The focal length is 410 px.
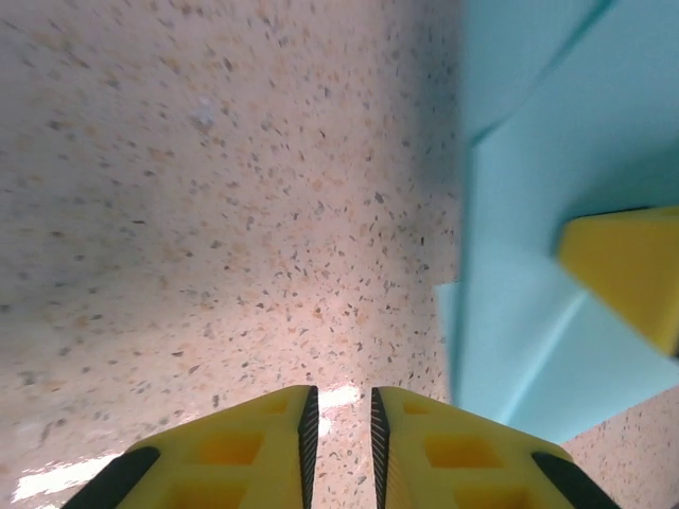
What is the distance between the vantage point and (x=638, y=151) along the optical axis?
0.119m

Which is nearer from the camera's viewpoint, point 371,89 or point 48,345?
point 48,345

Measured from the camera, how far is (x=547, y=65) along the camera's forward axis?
11.4 cm

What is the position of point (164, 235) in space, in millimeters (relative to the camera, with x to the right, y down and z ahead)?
(-55, -6, 129)

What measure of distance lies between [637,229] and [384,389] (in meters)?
0.076

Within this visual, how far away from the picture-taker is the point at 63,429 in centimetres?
12.0

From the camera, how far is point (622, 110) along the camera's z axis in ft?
0.382

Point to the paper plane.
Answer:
(520, 233)

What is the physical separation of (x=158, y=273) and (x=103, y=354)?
2.9 cm

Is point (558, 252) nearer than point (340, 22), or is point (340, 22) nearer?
point (558, 252)

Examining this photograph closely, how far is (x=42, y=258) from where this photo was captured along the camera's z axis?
4.49 inches

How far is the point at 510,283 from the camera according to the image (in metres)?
0.137

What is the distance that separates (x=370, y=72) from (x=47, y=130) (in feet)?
0.363

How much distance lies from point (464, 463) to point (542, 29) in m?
0.111

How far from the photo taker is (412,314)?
0.181 metres

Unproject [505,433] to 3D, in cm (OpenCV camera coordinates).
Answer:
(2.7, 3.0, 6.8)

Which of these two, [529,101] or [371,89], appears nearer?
[529,101]

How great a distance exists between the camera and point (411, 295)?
18.0 centimetres
